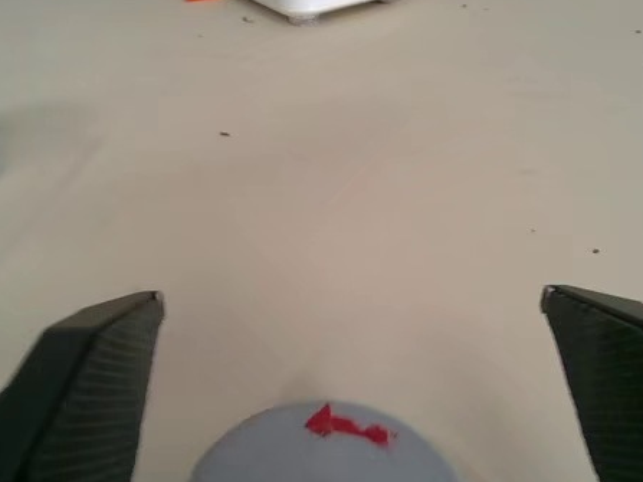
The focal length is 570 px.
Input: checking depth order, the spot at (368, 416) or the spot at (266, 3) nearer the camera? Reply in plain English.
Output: The spot at (368, 416).
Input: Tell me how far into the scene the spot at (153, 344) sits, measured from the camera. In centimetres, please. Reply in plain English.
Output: 9.6 centimeters.
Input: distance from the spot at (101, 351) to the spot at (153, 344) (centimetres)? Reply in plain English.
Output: Best guess: 2.4 centimeters.
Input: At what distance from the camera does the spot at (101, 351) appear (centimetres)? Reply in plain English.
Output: 7.2 centimeters, roughly.
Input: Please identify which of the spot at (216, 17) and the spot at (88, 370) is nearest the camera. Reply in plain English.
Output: The spot at (88, 370), by the look of it.
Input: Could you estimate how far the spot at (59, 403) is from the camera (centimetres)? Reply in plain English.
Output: It's 6.1 centimeters away.
